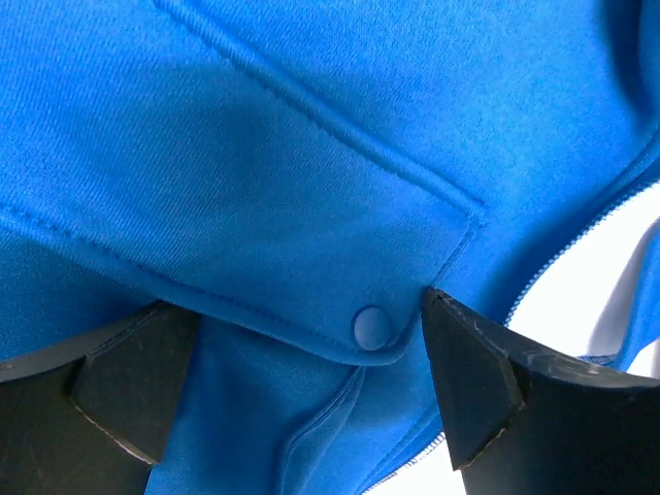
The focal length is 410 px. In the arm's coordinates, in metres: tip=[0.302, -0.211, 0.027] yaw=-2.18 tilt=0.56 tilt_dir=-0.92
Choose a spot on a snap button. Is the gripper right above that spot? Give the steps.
Snap button: pixel (372, 327)
Where the gripper would land: (307, 297)
Offset right in the image ≈ 0.019 m
Offset up in the image ≈ -0.004 m
Image right, in the arm's axes = (cos(yaw), sin(yaw)) = (cos(-2.18), sin(-2.18)) = (-0.572, -0.820)
Image up, in the arm's axes = (-sin(yaw), cos(yaw)) = (0.820, -0.572)
Move = offset right * image right + offset up * image up = 0.019 * (-0.572, -0.820) + (-0.004) * (0.820, -0.572) = (-0.014, -0.013) m
Goal = tip + move = (0.302, -0.211) + (-0.014, -0.013) = (0.288, -0.224) m
Distance to move = sqrt((-0.014)^2 + (-0.013)^2) = 0.019 m
Lined up (within 0.02 m)? 0.019 < 0.02, so yes
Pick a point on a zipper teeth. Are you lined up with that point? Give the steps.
Zipper teeth: pixel (647, 185)
Where the gripper would land: (307, 297)
Offset right in the image ≈ 0.129 m
Offset up in the image ≈ 0.039 m
Image right, in the arm's axes = (cos(yaw), sin(yaw)) = (cos(-2.18), sin(-2.18)) = (-0.572, -0.820)
Image up, in the arm's axes = (-sin(yaw), cos(yaw)) = (0.820, -0.572)
Move = offset right * image right + offset up * image up = 0.129 * (-0.572, -0.820) + 0.039 * (0.820, -0.572) = (-0.042, -0.128) m
Goal = tip + move = (0.302, -0.211) + (-0.042, -0.128) = (0.260, -0.339) m
Distance to move = sqrt((-0.042)^2 + (-0.128)^2) = 0.135 m
Lined up (within 0.02 m)? 0.135 >= 0.02, so no
